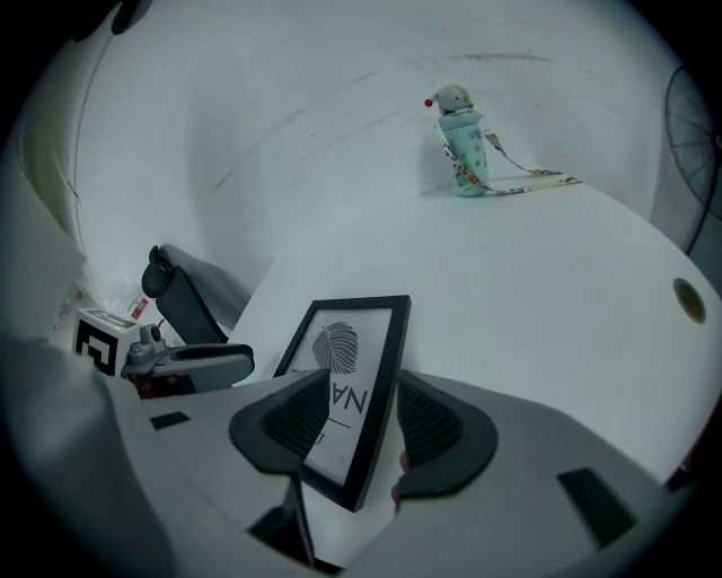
Along the camera's viewing axis, pixel x=367, y=263 is 0.296 m out.
The depth of pixel x=237, y=207 is 0.435 m.
Of the two, pixel x=390, y=414 and pixel x=359, y=309, the farther is pixel x=359, y=309.
The camera sees pixel x=423, y=299 at a depth of 0.195 m.
Looking at pixel x=272, y=361 and pixel x=209, y=314, the camera sits closer to pixel x=272, y=361.
The 3D distance between pixel x=423, y=299 and pixel x=209, y=314 comes to 0.869 m.
